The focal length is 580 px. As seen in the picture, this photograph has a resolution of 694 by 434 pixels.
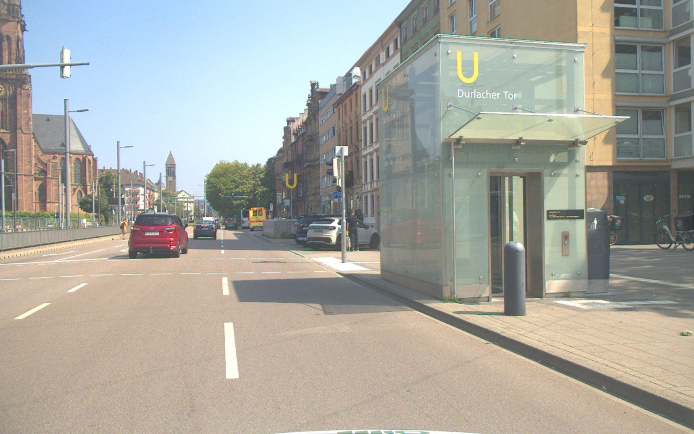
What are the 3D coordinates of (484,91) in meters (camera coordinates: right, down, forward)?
(2.24, -1.97, 9.92)

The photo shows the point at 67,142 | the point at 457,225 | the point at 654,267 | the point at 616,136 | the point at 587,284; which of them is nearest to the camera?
the point at 457,225

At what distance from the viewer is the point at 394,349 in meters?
6.70

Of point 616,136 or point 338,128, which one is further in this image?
point 338,128

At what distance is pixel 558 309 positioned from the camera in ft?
29.1

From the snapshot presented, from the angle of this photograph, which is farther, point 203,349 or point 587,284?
point 587,284

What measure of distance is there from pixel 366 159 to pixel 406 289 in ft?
164

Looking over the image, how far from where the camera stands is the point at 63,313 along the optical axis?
9067mm

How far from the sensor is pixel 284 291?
11610mm

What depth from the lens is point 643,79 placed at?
25.7 meters

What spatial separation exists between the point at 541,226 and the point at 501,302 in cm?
156

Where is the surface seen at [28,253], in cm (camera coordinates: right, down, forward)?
(-1554, 181, 2791)

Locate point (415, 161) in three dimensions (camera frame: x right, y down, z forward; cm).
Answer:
(118, -94, 1107)

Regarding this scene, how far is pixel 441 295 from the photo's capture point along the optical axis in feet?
32.5

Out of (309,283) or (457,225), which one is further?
(309,283)

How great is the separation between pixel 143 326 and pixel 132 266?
10.4 meters

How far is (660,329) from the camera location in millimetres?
7227

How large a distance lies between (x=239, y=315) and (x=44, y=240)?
27883mm

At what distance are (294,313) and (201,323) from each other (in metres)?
1.48

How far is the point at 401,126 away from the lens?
463 inches

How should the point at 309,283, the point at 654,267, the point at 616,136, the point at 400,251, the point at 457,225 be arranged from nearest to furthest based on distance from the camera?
the point at 457,225 → the point at 400,251 → the point at 309,283 → the point at 654,267 → the point at 616,136

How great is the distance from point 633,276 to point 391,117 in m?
6.48

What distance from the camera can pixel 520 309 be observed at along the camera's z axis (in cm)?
820
